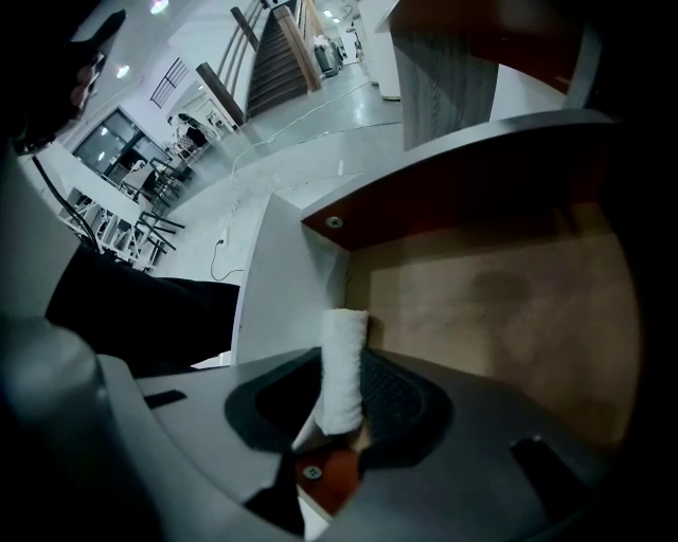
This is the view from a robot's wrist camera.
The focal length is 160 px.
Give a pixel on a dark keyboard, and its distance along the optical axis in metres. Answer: Not visible
Can the camera see the small white rolled cloth right now? Answer yes or no. Answer: Yes
Say the depth of the spot at [243, 138]. Answer: ~1.058 m
